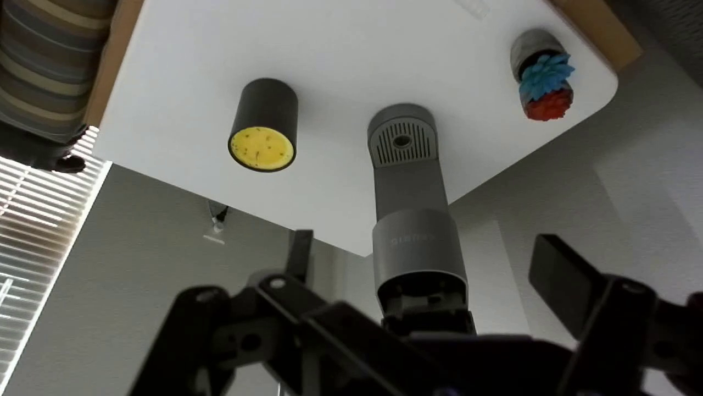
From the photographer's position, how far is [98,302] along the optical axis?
939mm

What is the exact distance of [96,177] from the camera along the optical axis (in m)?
1.08

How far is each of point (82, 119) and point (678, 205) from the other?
3.331 feet

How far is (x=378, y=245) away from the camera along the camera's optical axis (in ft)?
1.59

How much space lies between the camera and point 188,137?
652 mm

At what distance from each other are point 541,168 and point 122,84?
802mm

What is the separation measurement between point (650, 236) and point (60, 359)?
1.16m

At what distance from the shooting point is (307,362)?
0.317 ft

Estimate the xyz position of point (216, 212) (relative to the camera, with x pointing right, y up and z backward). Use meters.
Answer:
(-0.401, -0.036, -1.198)

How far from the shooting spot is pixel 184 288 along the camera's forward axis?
3.516 feet

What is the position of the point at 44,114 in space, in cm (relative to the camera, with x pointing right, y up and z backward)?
(-50.6, 14.2, -66.5)

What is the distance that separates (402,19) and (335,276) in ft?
3.28

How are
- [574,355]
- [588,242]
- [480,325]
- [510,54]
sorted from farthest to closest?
1. [480,325]
2. [588,242]
3. [510,54]
4. [574,355]

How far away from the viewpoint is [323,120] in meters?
0.63

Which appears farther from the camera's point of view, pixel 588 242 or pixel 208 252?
pixel 208 252

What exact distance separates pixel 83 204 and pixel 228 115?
26.28 inches

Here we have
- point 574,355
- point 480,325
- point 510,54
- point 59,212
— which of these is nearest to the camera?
point 574,355

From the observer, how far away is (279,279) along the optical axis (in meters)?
0.12

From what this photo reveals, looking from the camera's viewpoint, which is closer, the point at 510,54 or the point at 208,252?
the point at 510,54

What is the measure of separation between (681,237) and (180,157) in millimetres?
826

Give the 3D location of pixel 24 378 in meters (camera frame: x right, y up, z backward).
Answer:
(-0.654, -0.356, -0.807)

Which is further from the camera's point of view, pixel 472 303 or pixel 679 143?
pixel 472 303

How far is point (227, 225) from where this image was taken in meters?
1.22
